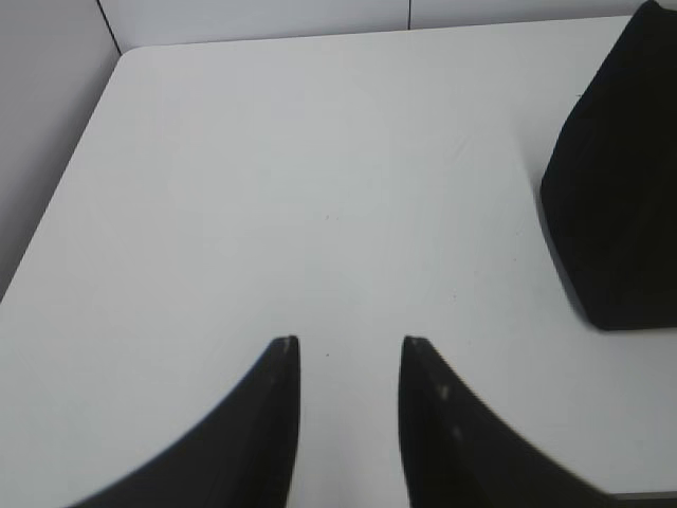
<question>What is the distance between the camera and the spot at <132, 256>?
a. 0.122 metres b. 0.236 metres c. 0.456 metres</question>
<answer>c. 0.456 metres</answer>
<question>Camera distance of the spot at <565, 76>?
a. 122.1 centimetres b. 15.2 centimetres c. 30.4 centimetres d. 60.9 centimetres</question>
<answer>d. 60.9 centimetres</answer>
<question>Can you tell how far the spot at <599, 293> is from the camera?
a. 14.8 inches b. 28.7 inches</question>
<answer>a. 14.8 inches</answer>
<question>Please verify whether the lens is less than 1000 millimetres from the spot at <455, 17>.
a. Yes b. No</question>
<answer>a. Yes</answer>
